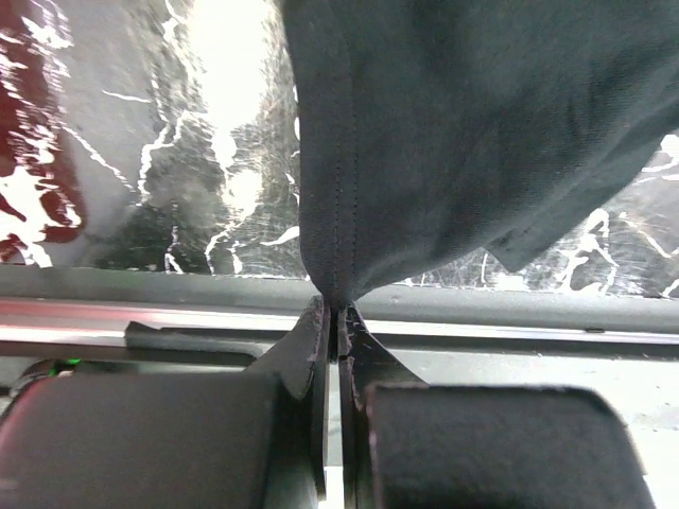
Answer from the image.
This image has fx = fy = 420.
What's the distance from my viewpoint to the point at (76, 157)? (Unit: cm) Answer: It's about 16.3 centimetres away.
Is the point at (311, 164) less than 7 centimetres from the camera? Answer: nope
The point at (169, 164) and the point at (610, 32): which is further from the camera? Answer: The point at (169, 164) is more distant.
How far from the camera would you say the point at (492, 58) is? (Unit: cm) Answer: I'd estimate 14.0 centimetres.
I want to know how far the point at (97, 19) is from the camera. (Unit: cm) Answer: Its depth is about 13.6 centimetres.
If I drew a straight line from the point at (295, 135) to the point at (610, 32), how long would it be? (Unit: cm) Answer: I get 11.2 centimetres.
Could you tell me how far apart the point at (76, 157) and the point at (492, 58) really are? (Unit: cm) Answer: That's roughly 16.1 centimetres.
